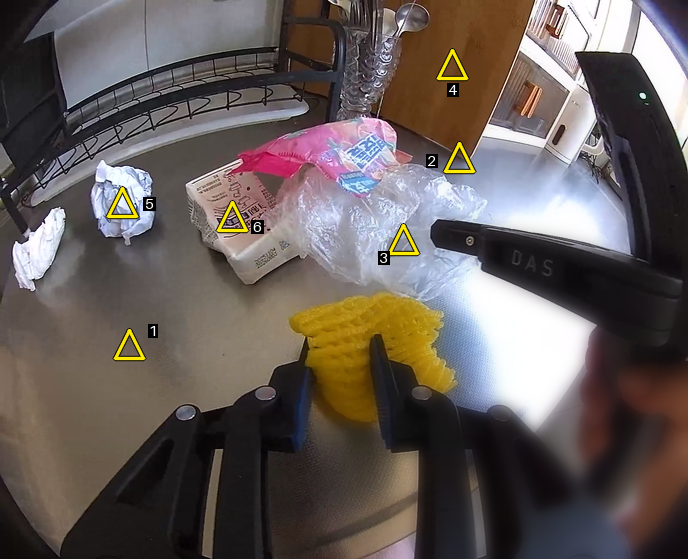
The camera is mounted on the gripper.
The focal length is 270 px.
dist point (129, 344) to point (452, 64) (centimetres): 39.0
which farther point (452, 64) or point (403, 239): point (452, 64)
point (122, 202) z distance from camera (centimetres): 12.9
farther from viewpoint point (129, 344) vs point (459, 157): point (459, 157)
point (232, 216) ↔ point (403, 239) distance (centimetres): 10.0
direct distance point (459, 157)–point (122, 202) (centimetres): 36.1
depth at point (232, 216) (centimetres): 14.6
